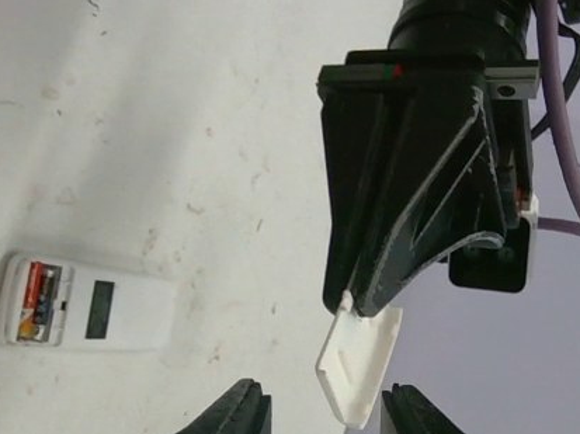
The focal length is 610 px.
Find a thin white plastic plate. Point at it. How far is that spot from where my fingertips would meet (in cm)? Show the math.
Where the fingertips would meet: pixel (323, 383), depth ≈ 14.9 cm
Thin white plastic plate: pixel (363, 337), depth ≈ 19.3 cm
Ahead = object depth − fingertip depth = 19.3 − 14.9 = 4.4 cm
Right of the fingertips ≈ 1.2 cm
Down from the fingertips ≈ -0.9 cm
Distance = √(ahead² + right² + down²) = √(4.4² + 1.2² + (-0.9)²) = 4.6 cm
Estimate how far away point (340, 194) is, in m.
0.202
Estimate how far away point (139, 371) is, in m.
0.451
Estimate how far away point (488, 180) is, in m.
0.239
